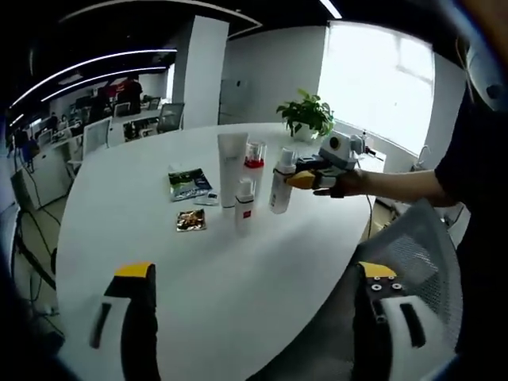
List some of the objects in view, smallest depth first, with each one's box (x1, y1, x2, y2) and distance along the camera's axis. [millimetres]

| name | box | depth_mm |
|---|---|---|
| white squeeze tube | [269, 148, 296, 214] | 277 |
| white squeeze tube | [217, 133, 248, 208] | 287 |
| clear red bottle | [243, 141, 267, 204] | 320 |
| brown foil packet | [176, 209, 206, 232] | 345 |
| small white packet | [194, 190, 219, 206] | 415 |
| green packet | [168, 168, 212, 201] | 451 |
| green potted plant | [276, 89, 334, 141] | 965 |
| gray mesh chair | [156, 103, 184, 133] | 1857 |
| gray mesh chair | [148, 97, 161, 110] | 2926 |

